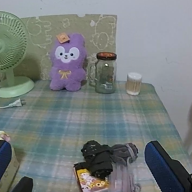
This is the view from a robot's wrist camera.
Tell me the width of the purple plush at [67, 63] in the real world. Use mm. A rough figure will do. 137 mm.
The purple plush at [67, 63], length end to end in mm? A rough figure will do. 219 mm.
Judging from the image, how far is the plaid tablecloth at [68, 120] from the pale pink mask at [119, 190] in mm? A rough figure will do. 261 mm.
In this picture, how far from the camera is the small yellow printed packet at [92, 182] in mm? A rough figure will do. 263 mm.
